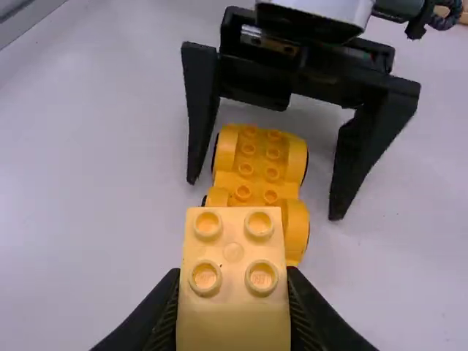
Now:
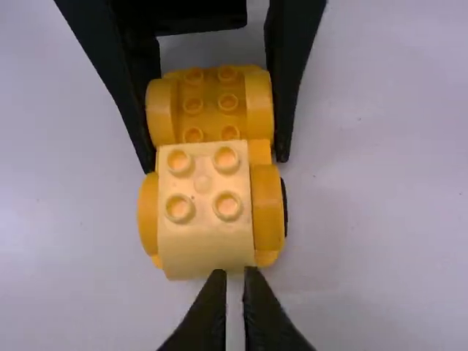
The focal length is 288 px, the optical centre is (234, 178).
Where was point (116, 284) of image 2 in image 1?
hidden
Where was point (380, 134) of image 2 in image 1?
[407, 224]
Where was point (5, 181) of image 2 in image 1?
[117, 169]
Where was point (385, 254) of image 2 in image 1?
[402, 315]
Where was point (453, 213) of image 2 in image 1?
[455, 299]
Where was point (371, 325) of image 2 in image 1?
out of view
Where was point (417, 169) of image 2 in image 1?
[431, 258]
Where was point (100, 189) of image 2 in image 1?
[191, 198]
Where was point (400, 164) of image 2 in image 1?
[419, 250]
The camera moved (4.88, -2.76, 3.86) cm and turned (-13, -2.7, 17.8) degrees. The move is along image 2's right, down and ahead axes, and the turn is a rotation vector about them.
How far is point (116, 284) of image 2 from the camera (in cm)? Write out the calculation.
In image 1: hidden, so can't triangulate
Depth by eye ~ 13.1 cm
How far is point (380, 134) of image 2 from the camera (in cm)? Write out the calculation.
In image 1: (407, 224)
Lens distortion: small
With the camera's turn undone = (407, 224) rotated by (13, 2.7, -17.8) degrees = (424, 100)
Shift in x = 424 - 380 = 44 px
Pixels from centre = 424 - 234 = 190 px
Depth = (focal length * move right - pixels from centre * move ahead) / shift = (288 * 4.88 - 190 * 3.86) / 44 = (1405.44 - 733.4) / 44 = 672.04 / 44 = 15.3 cm
